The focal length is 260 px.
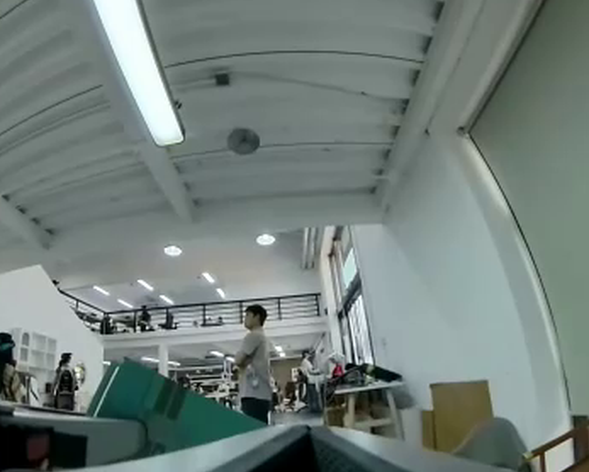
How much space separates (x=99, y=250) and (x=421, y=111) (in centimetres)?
317.6

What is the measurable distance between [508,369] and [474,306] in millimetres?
419

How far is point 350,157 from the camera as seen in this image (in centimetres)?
224.0

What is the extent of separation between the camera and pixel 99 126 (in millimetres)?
1646

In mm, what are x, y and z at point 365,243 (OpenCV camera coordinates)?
(952, 82, 3384)

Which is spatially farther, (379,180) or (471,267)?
(379,180)

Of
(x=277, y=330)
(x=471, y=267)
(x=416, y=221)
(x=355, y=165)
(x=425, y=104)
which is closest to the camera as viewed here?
(x=471, y=267)

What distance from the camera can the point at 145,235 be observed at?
2.49 meters

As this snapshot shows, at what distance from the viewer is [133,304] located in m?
5.10

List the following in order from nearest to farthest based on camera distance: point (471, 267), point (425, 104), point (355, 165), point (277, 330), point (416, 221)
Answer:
point (471, 267)
point (425, 104)
point (416, 221)
point (355, 165)
point (277, 330)

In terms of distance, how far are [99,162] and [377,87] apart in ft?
7.18

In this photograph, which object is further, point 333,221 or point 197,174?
point 333,221

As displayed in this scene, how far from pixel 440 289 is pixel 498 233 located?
0.62 m

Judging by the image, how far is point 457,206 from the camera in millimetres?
1462

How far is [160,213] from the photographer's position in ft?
8.38

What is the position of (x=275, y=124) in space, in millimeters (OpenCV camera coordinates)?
(-140, -828, 1914)

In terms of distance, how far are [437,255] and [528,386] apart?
1065 millimetres

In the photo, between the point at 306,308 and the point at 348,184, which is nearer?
the point at 348,184

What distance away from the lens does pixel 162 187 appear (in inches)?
78.58

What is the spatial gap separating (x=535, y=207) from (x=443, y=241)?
0.64m

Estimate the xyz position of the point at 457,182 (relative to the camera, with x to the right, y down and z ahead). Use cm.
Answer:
(99.5, -37.4, 145.9)

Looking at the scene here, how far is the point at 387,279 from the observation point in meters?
2.63

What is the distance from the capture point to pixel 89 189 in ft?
7.03
